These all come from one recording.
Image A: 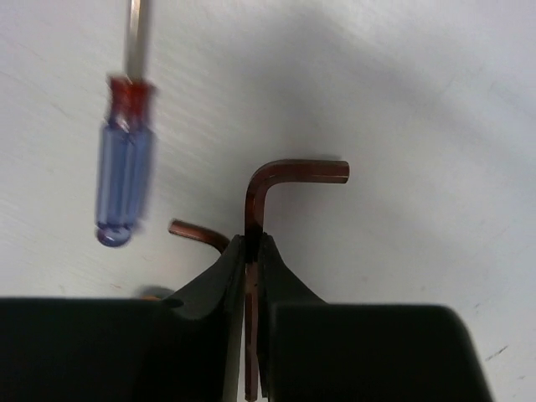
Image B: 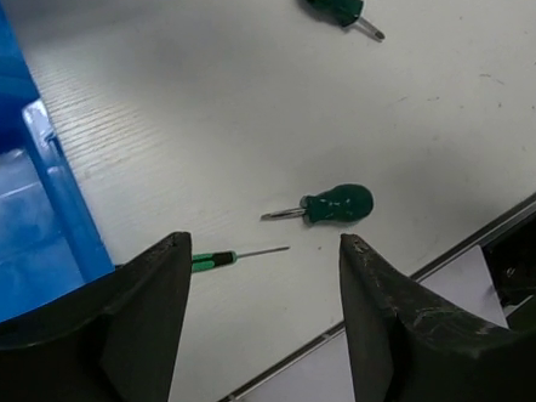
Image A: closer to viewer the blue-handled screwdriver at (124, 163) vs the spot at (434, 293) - The blue-handled screwdriver at (124, 163).
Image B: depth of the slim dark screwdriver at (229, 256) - 38.8 cm.
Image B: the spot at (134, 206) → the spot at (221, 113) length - 10.4 cm.
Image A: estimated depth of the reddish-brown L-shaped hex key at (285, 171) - 13.4 cm.
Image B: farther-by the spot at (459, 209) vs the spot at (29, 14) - 13.2 cm.
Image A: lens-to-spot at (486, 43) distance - 11.2 cm.
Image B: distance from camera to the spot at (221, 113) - 39.8 cm.
